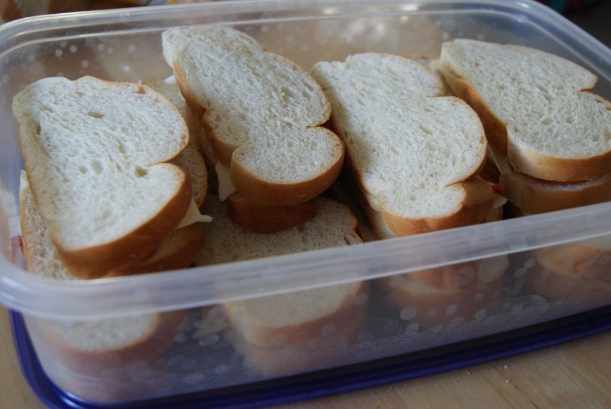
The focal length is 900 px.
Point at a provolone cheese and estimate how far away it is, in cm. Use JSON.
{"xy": [224, 181], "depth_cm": 48.2}
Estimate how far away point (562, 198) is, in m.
0.480
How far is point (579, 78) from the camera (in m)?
0.550
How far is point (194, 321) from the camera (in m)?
0.395
